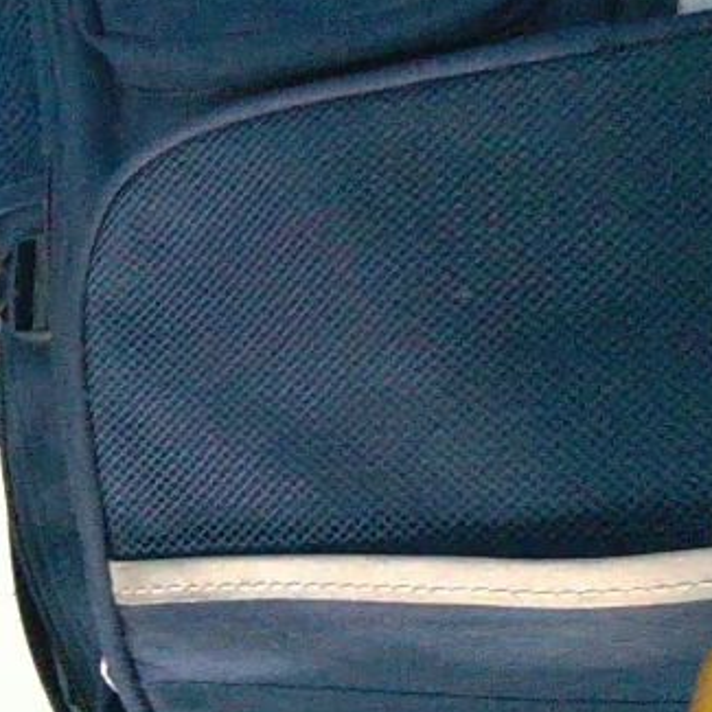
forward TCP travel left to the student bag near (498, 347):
85 mm
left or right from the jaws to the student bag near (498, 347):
right
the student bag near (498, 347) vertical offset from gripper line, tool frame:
up 3 mm
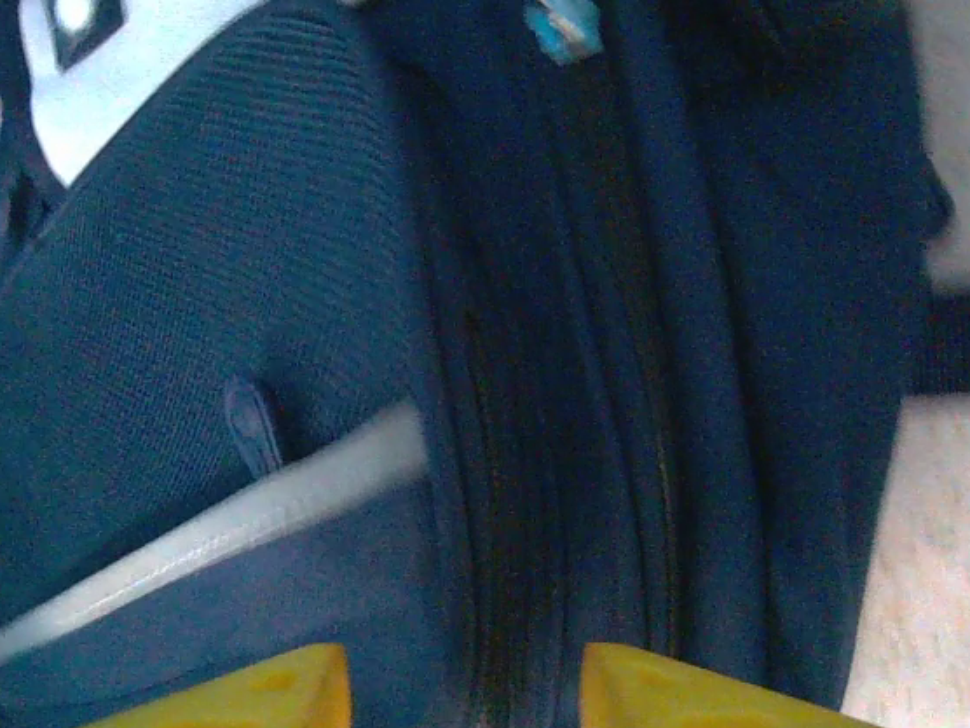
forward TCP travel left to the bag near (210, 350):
77 mm
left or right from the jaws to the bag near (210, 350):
left
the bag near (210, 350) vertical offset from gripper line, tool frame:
up 19 mm
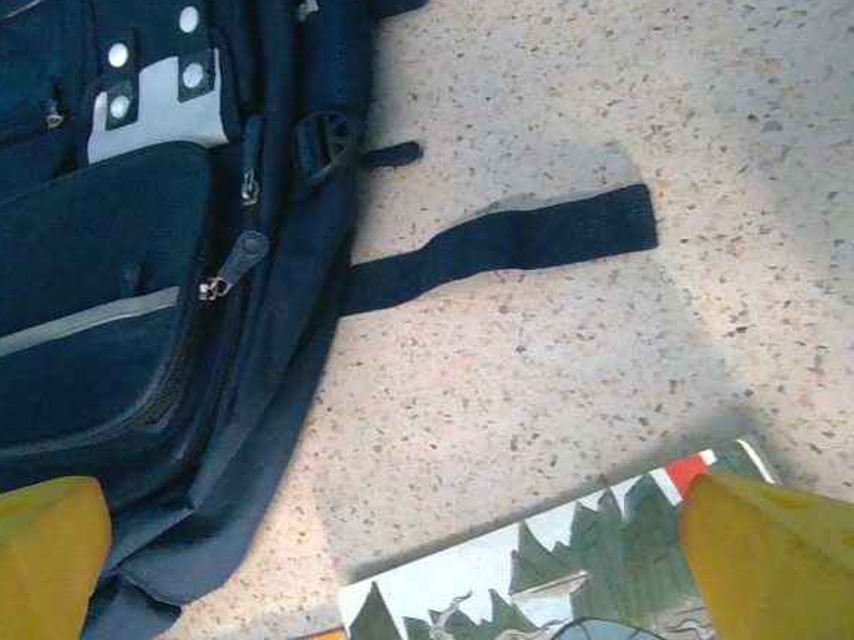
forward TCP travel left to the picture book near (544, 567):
70 mm
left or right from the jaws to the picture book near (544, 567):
right
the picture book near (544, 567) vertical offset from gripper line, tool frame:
down 103 mm
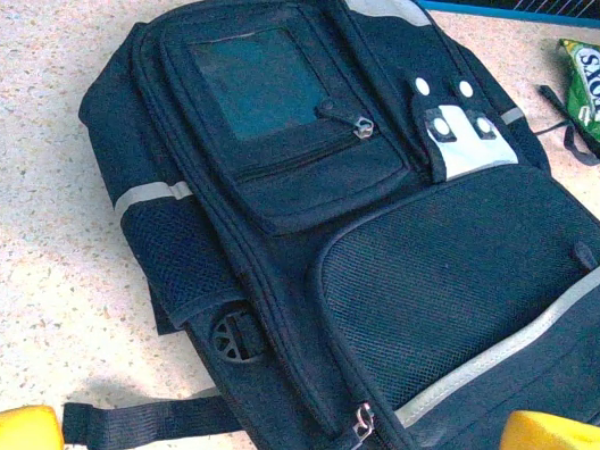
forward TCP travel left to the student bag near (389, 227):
180 mm
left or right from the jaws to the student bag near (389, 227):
right
